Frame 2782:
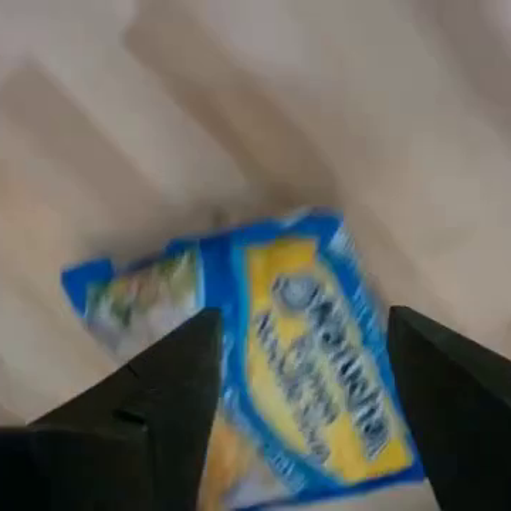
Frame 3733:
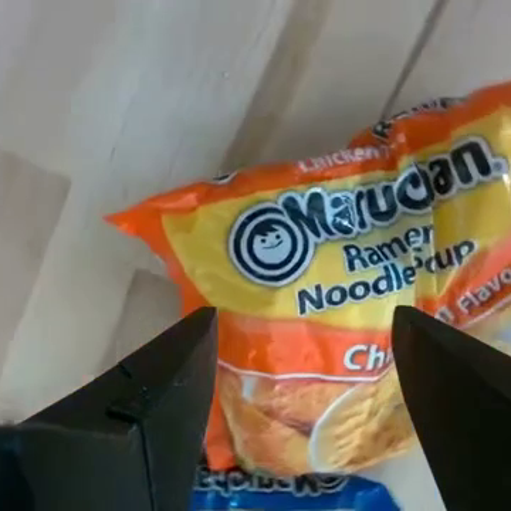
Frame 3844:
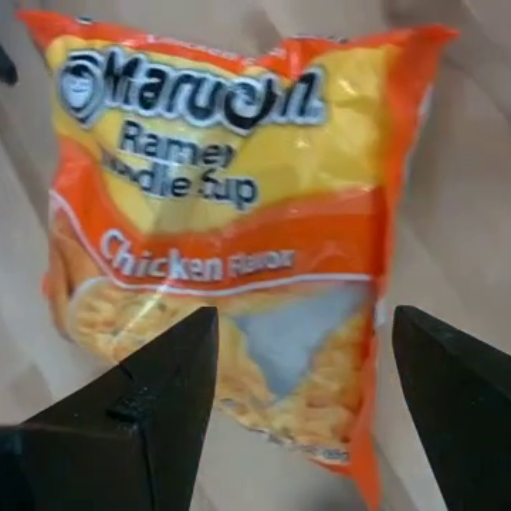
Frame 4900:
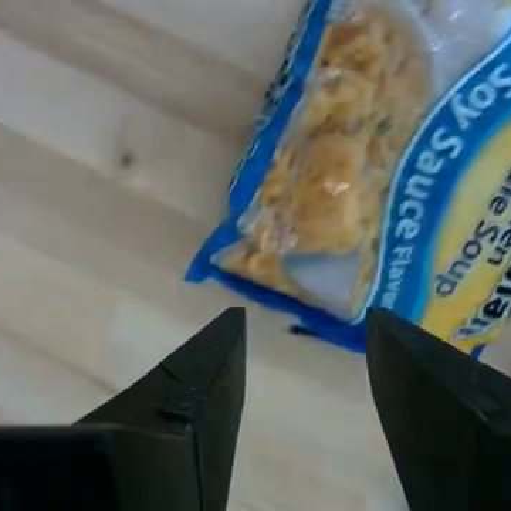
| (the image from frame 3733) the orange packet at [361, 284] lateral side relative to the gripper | right |
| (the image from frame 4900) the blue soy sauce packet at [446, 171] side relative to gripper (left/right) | right |
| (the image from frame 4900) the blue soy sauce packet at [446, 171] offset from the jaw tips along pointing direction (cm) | 4 |
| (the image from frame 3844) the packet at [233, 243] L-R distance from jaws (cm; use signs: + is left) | 2 |
